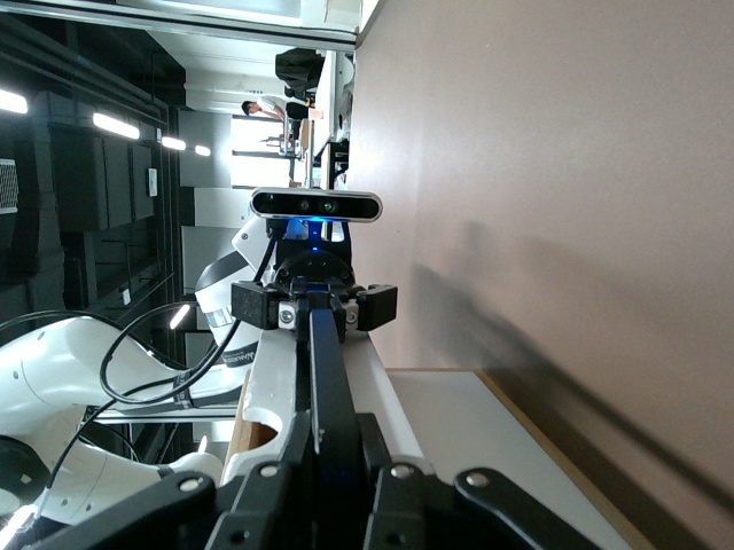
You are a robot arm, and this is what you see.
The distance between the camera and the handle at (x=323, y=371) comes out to 17.7 cm.
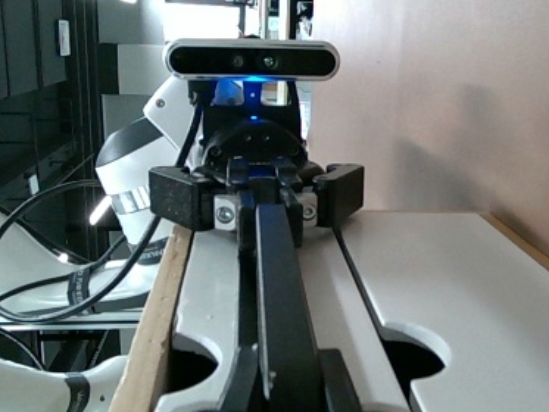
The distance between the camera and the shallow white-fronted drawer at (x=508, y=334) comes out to 20.2 cm.
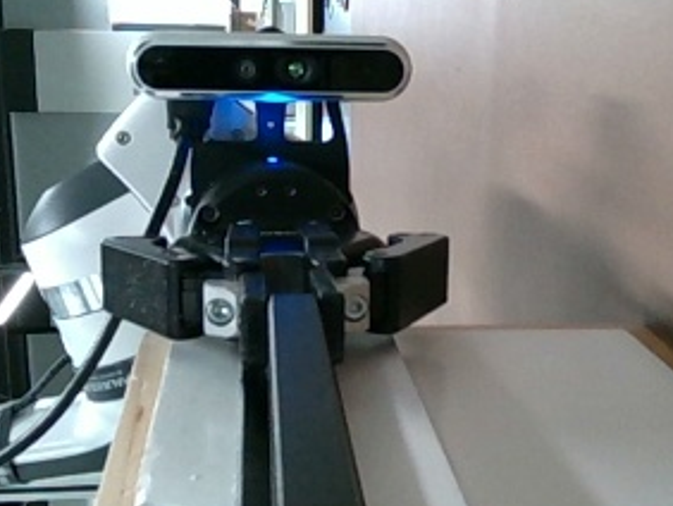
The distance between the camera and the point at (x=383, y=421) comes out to 24.0 cm.
